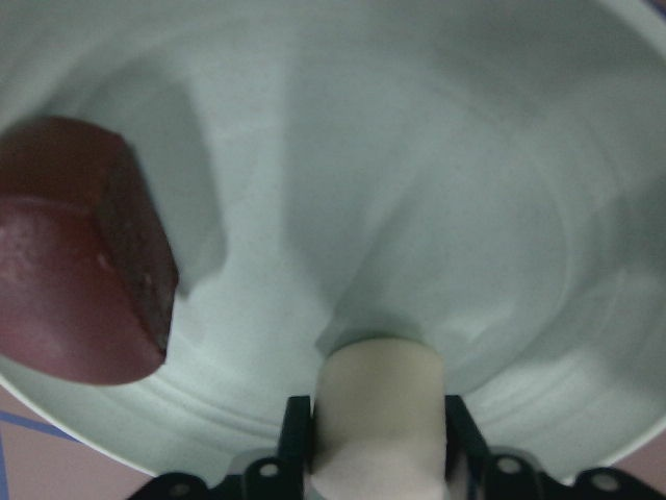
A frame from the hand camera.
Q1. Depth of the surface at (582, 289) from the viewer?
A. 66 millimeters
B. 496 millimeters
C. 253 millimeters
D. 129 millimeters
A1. D

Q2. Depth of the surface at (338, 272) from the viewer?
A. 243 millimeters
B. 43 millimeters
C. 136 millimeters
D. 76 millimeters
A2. C

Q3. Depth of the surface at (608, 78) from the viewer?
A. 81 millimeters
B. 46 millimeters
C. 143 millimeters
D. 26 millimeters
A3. A

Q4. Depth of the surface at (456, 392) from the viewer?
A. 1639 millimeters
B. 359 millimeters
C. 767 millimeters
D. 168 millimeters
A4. D

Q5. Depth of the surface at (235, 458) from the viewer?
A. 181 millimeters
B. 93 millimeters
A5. A

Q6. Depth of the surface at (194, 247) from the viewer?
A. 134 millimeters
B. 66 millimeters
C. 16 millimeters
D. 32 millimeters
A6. A

